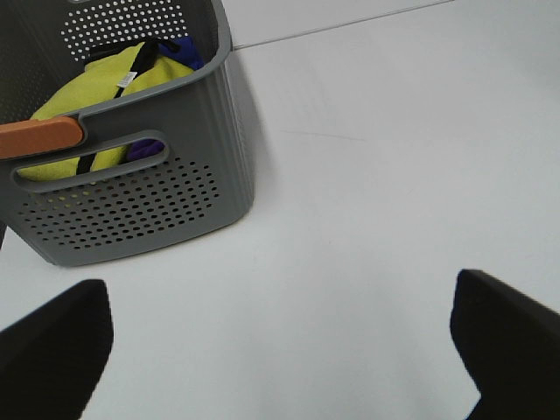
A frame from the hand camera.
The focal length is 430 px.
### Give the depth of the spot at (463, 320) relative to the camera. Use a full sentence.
Looking through the camera, the spot at (463, 320) is about 11.5 centimetres away.

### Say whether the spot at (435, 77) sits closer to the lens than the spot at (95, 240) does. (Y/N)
N

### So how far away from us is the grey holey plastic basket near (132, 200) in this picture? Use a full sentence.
The camera is separated from the grey holey plastic basket near (132, 200) by 37.0 centimetres.

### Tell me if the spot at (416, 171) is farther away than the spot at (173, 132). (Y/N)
Y

